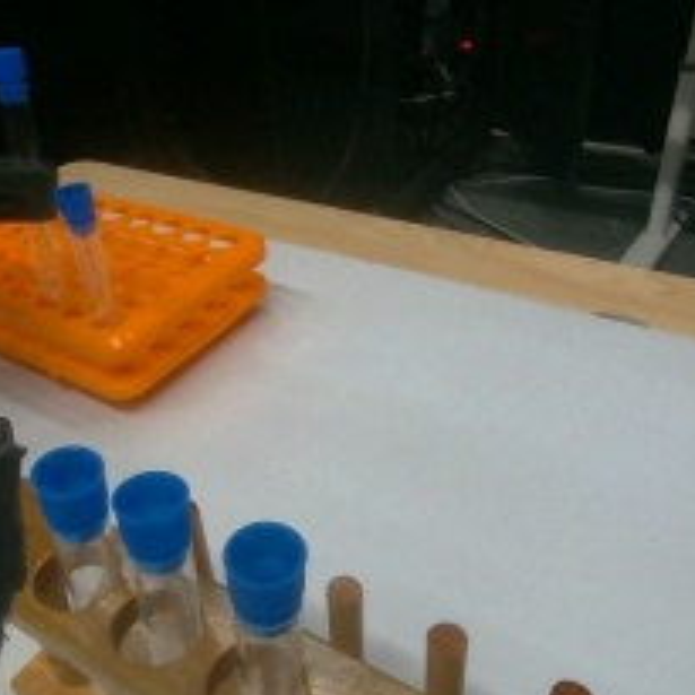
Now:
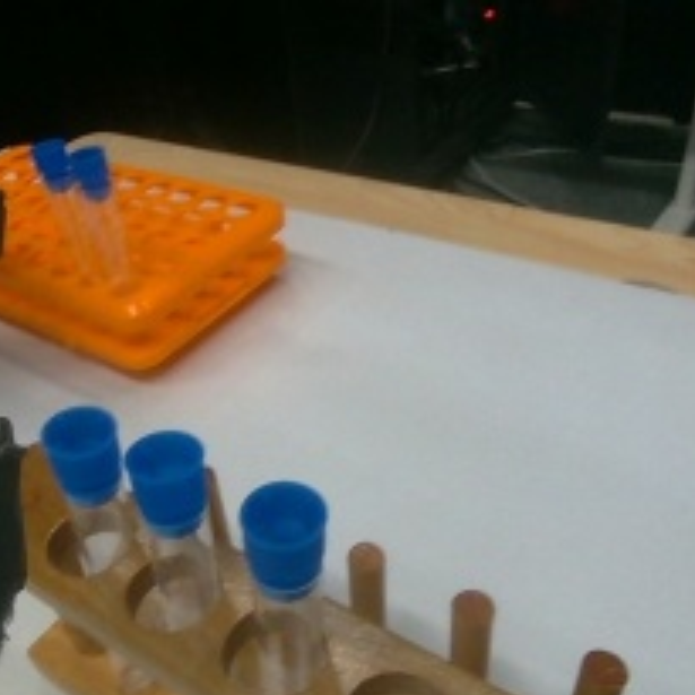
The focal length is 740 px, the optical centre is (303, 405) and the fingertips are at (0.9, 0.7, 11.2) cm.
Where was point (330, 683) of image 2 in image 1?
out of view
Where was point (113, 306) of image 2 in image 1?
[97, 337]
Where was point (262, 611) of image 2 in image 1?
[244, 645]
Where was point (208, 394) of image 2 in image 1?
[191, 424]
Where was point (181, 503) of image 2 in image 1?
[165, 538]
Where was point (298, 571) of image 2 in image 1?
[279, 609]
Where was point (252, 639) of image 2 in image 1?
[234, 671]
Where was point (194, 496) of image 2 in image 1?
[179, 531]
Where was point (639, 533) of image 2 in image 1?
[610, 562]
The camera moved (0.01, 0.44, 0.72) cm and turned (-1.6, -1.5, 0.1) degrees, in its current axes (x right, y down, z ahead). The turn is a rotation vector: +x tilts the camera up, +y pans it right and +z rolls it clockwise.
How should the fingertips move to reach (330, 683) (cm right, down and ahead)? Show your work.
Same point in image 1: out of view, so can't triangulate
Depth: about 15.2 cm
Right of the camera = (x - centre x) * depth / focal length = (330 - 303) * 15.2 / 740 = 0.6 cm
Down from the camera = (y - centre y) * depth / focal length = (683 - 405) * 15.2 / 740 = 5.7 cm
Offset = (right, down, depth) - fingertips = (0.6, 5.7, 15.2) - (0.9, 0.7, 11.2) = (-0.3, 5.0, 4.0) cm
Is that point where the fingertips would close? no
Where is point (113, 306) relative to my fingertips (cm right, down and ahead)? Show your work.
Same point in image 1: (97, 337)
Lens distortion: small
With the camera's turn undone = (97, 337) rotated by (1.6, 1.5, -0.1) degrees = (117, 317)
Shift in y = 317 - 306 = 11 px
Pixels from centre = 317 - 405 = -88 px
Depth = (focal length * move down - pixels from centre * move ahead) / shift = (740 * 0.44 - (-88) * 0.72) / 11 = (325.6 - (-63.36)) / 11 = 388.96 / 11 = 35.4 cm
Right of the camera = (x - centre x) * depth / focal length = (113 - 303) * 35.4 / 740 = -9.1 cm
Down from the camera = (y - centre y) * depth / focal length = (306 - 405) * 35.4 / 740 = -4.7 cm
Offset = (right, down, depth) - fingertips = (-9.1, -4.7, 35.4) - (0.9, 0.7, 11.2) = (-10.0, -5.4, 24.2) cm
Is that point where the fingertips would close? no
